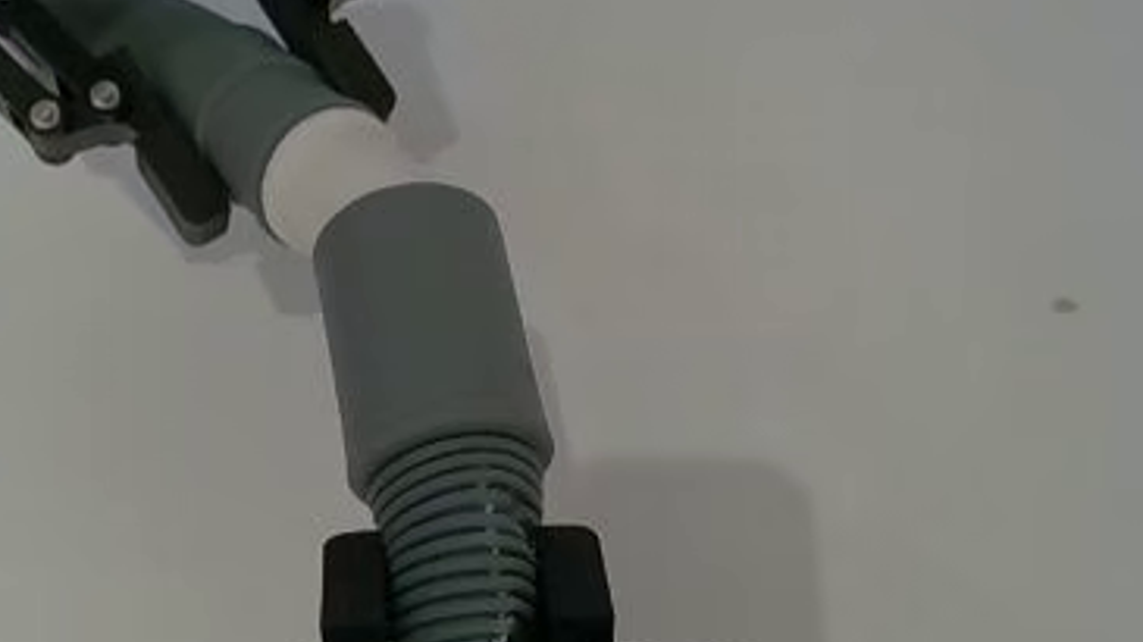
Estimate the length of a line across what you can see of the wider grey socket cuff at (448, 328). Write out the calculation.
Physical size ≈ 2.7 cm
Edge pixels: (331, 351), (519, 315)
Apparent size = sqrt((519 - 331)^2 + (351 - 315)^2) = 191 px
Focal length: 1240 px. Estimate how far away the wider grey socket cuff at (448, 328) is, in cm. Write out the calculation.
Depth = focal length * physical size / apparent size = 1240 * 2.7 / 191 = 17.5 cm
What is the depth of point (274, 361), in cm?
27.9
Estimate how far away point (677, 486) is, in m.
0.251
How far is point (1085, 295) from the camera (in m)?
0.267
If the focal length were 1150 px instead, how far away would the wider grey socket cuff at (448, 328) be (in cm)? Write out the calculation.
Depth = focal length * physical size / apparent size = 1150 * 2.7 / 191 = 16.3 cm
